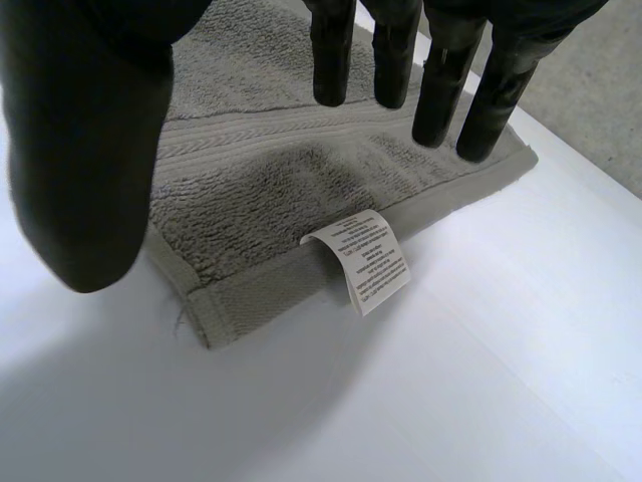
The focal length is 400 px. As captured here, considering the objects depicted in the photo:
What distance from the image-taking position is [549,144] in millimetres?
549

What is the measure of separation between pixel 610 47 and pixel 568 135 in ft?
0.391

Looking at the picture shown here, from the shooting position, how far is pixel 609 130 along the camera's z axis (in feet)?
1.824

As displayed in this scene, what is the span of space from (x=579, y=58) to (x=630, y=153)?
15.1 cm

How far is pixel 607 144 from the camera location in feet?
1.847

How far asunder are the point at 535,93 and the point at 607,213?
23.0cm

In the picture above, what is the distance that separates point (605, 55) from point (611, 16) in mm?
47

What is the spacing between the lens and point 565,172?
0.499m

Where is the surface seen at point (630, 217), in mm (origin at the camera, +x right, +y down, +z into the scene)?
(390, -25, 487)

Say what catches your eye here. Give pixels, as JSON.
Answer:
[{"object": "small white care label", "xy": [371, 264]}]

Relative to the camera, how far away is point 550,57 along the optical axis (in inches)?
22.28

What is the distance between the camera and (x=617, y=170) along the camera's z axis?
566 mm

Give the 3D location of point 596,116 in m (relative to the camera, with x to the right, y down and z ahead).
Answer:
(0.398, -0.172, 0.559)

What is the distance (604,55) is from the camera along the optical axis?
532 millimetres

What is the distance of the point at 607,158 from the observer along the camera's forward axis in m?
0.568
